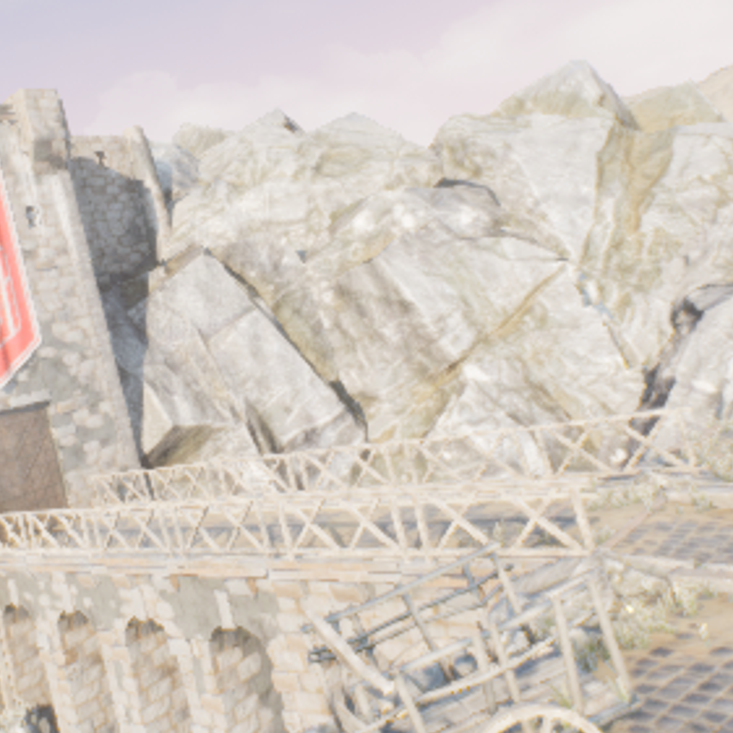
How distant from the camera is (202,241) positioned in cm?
3486

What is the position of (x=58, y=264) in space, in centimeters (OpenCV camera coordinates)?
(-1064, -351, 2719)

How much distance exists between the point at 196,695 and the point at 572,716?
1370 cm

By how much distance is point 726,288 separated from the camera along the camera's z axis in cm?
2993

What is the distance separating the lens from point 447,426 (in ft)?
103

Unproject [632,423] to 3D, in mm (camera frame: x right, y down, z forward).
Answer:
(8273, 1667, 30372)

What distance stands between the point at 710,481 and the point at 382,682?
36.1 feet

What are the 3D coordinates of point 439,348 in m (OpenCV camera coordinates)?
(2.39, -0.82, 32.29)

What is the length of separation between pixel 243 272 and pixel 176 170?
6.72m

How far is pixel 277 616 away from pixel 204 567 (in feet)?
5.87

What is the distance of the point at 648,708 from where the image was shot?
349 inches

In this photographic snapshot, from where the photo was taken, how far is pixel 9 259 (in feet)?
83.8

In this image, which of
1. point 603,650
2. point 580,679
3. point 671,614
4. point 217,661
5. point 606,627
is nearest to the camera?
point 606,627

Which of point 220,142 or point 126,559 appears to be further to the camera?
point 220,142

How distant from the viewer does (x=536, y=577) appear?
1253 cm

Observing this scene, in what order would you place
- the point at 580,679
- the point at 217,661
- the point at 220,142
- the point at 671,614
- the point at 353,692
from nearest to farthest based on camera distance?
the point at 353,692 → the point at 580,679 → the point at 671,614 → the point at 217,661 → the point at 220,142

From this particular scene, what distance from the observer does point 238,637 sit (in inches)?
736

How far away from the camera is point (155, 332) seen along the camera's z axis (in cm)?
3188

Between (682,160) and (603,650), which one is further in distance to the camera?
(682,160)

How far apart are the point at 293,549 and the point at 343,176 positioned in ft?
80.1

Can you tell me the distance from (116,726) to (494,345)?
716 inches

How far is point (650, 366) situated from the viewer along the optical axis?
102 ft

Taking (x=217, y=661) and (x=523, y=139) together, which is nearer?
(x=217, y=661)
